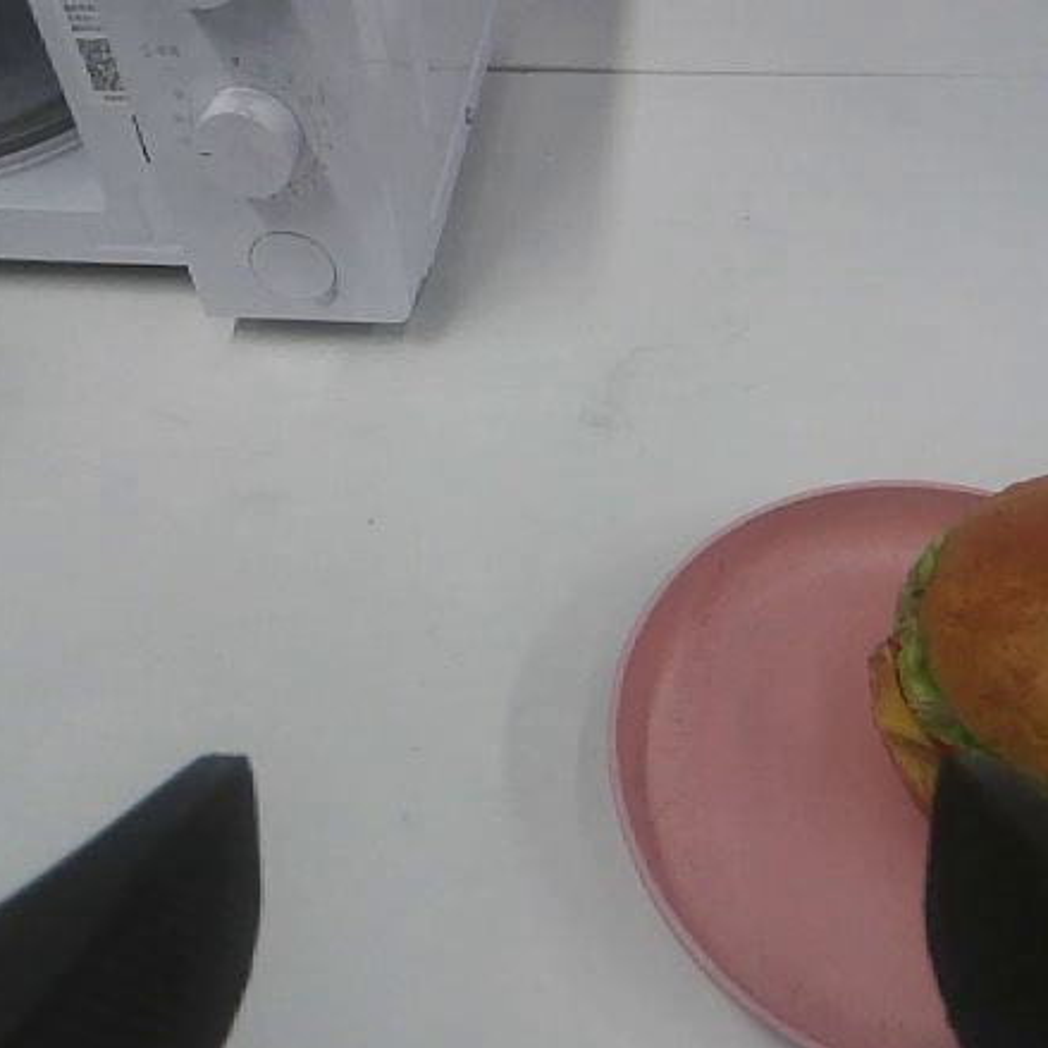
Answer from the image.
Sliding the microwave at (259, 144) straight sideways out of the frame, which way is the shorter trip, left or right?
left
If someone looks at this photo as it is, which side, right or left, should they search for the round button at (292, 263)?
left
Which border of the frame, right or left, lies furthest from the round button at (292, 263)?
right
